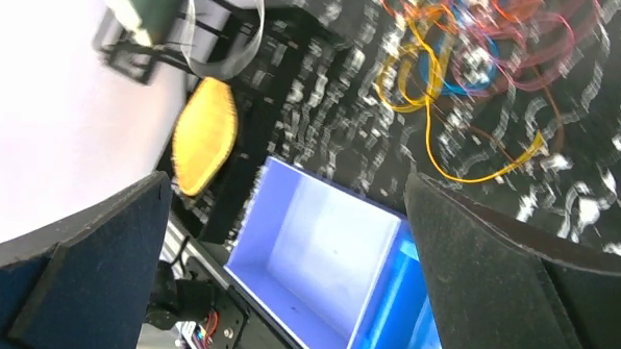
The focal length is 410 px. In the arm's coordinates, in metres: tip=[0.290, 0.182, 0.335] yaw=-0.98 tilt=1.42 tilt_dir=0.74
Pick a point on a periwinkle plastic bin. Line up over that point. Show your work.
Periwinkle plastic bin: pixel (327, 260)
Spot straight below the gripper: (552, 269)
Gap right in the image ≈ -0.252 m
Gap up in the image ≈ 0.039 m
Image right, in the arm's axes = (cos(yaw), sin(yaw)) = (cos(-0.98), sin(-0.98)) = (0.557, -0.830)
Image up, in the arm's axes = (-sin(yaw), cos(yaw)) = (0.830, 0.557)
Move = gap right × image right + gap up × image up = -0.252 × (0.557, -0.830) + 0.039 × (0.830, 0.557) = (-0.108, 0.231) m
Goal = tip + move = (0.290, 0.182) + (-0.108, 0.231) = (0.182, 0.413) m
Distance to move = √((-0.108)² + 0.231²) = 0.255 m
Lined up to begin with (within 0.02 m)? 0.255 ≥ 0.02, so no
